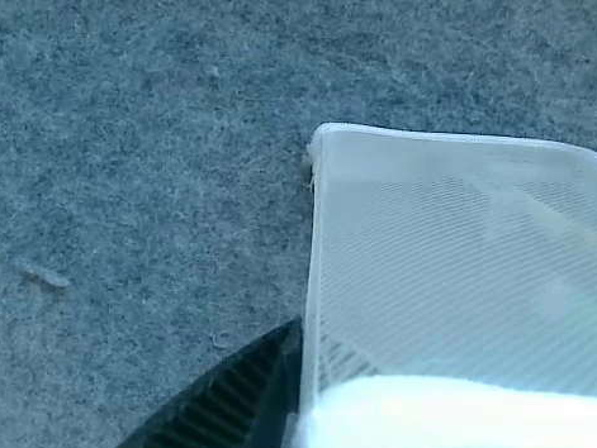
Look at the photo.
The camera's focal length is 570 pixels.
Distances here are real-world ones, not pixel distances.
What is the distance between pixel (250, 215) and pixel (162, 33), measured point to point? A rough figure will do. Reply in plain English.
Estimated: 97 mm.
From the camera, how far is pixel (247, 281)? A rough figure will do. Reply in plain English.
Maybe 272 mm.
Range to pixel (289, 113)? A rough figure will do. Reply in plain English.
About 277 mm from the camera.
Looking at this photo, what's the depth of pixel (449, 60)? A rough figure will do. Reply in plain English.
About 276 mm from the camera.
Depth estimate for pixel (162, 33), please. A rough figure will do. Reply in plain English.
Pixel (162, 33) sits about 284 mm away.
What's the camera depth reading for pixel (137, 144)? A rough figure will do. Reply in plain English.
I'd say 281 mm.
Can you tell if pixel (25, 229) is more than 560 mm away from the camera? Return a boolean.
false
